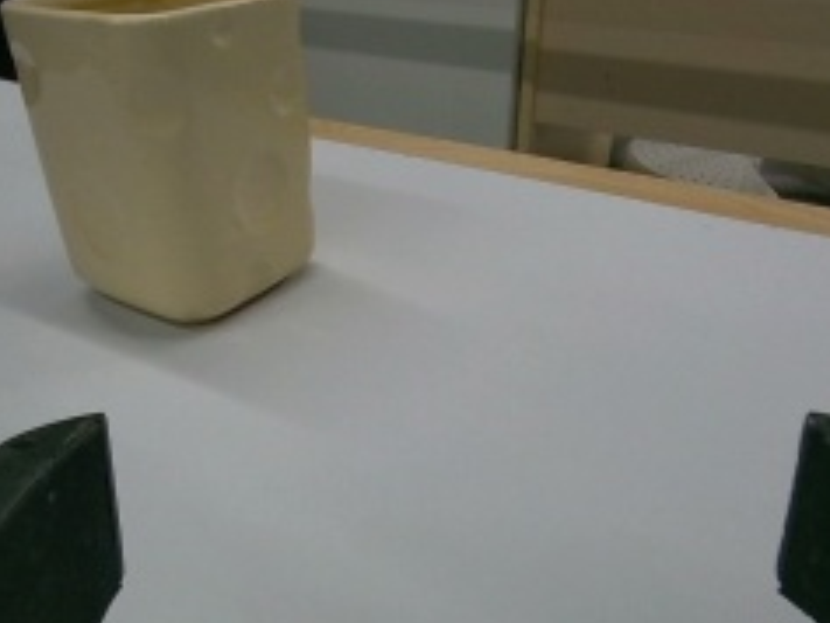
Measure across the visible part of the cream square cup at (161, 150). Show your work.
True size ≈ 9.5 cm
Edge pixels: (44, 162), (305, 136)
Size in the image = sqrt((305 - 44)^2 + (162 - 136)^2) = 262 px
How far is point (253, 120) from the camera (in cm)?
26.3
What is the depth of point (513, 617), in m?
0.180
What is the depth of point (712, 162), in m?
1.824
